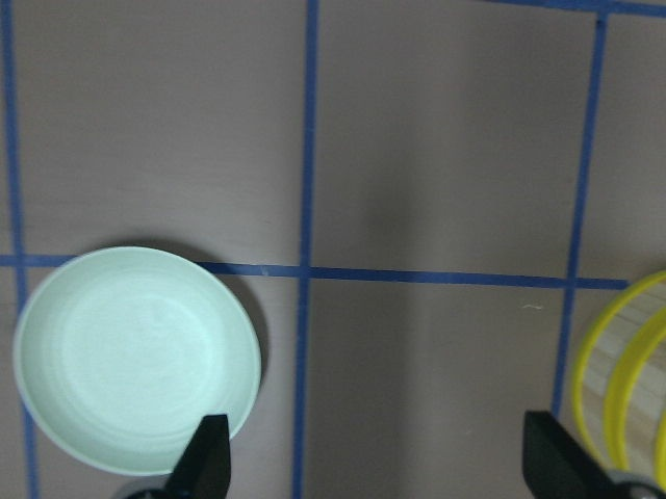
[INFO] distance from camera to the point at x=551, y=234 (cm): 44
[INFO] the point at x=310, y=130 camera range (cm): 43
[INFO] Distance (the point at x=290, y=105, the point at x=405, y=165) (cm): 11
